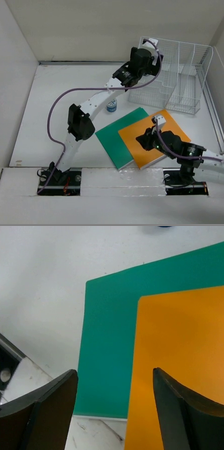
Q1. Give the along-axis distance from the fingertip plane to the orange notebook at [211, 341].
A1. Something like 8.2 centimeters.

Q2. can u tell if the orange notebook at [211, 341] is left or right of gripper
A2. Right, judging by the image.

